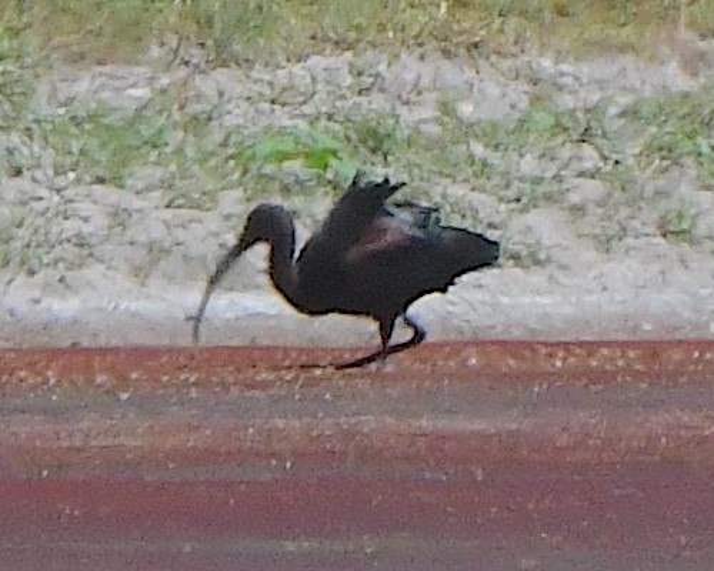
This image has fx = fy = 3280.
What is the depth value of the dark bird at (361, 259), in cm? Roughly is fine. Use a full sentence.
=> In camera coordinates, the dark bird at (361, 259) has a depth of 405 cm.
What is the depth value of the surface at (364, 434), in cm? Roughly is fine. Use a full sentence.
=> In camera coordinates, the surface at (364, 434) has a depth of 398 cm.
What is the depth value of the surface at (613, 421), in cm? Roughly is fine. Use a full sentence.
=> In camera coordinates, the surface at (613, 421) has a depth of 401 cm.
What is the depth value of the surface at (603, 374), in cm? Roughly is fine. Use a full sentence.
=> In camera coordinates, the surface at (603, 374) has a depth of 411 cm.
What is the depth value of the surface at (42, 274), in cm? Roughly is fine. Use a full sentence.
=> In camera coordinates, the surface at (42, 274) has a depth of 560 cm.
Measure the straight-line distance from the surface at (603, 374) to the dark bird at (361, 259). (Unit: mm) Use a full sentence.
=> The surface at (603, 374) and the dark bird at (361, 259) are 340 mm apart.
